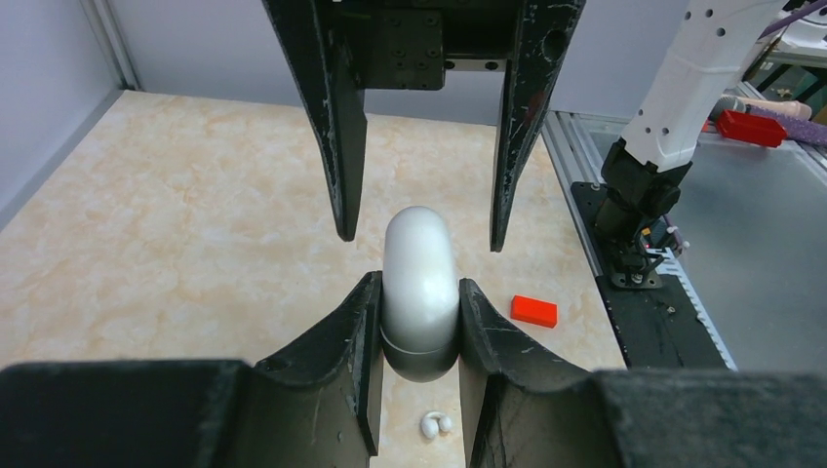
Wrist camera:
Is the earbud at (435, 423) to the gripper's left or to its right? right
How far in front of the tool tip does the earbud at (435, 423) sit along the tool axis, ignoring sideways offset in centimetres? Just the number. 3
